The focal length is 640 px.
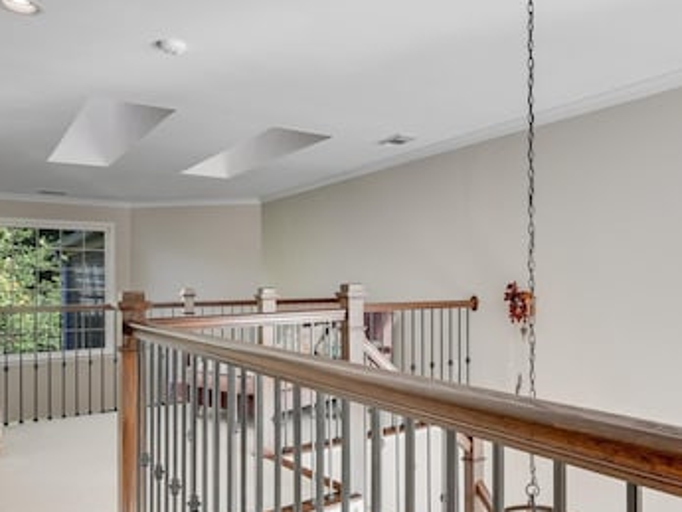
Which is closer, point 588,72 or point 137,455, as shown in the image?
point 137,455

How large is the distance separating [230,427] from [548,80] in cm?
285

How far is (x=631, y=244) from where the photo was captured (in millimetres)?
3765

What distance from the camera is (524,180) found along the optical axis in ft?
15.0

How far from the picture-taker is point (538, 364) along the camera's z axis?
434cm

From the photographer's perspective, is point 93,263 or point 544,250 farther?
point 93,263

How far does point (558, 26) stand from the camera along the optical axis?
292cm

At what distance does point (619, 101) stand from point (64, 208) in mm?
6720

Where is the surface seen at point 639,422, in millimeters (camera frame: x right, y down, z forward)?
(333, 185, 664)

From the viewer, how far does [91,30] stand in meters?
3.16

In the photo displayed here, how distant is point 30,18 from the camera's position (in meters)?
3.05

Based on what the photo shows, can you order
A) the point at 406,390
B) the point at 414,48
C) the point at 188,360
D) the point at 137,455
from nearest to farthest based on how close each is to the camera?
the point at 406,390 → the point at 188,360 → the point at 137,455 → the point at 414,48

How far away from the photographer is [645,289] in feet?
12.0

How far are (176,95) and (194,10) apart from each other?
128 centimetres

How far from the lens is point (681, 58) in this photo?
321cm

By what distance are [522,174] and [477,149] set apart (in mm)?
576

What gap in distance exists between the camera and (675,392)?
343 centimetres

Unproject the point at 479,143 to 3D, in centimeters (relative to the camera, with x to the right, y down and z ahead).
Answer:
(112, -89, 502)

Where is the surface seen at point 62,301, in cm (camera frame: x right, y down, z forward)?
(-337, 58, 836)

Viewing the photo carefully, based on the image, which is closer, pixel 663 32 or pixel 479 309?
pixel 663 32

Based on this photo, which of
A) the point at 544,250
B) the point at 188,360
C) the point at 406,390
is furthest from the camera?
the point at 544,250

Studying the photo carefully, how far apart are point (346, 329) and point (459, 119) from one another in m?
1.85

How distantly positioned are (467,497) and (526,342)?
1.42m
